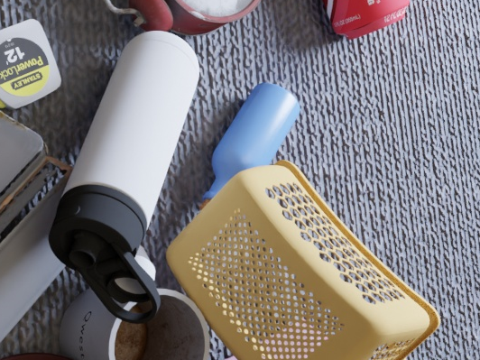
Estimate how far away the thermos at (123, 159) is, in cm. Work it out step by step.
Edges: (158, 30), (110, 313)
True size across the line of sight: about 21.8 cm
Size in the image = sqrt((158 - 110)^2 + (313 - 30)^2) = 287 px
Focal length: about 830 px
Depth = focal length * true size / size in the image = 830 * 21.8 / 287 = 63.0 cm
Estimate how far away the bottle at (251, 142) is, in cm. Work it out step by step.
Edges: (278, 85), (204, 202)
True size across the line of sight: about 12.2 cm
Size in the image = sqrt((278 - 204)^2 + (202 - 85)^2) = 138 px
Depth = focal length * true size / size in the image = 830 * 12.2 / 138 = 73.4 cm
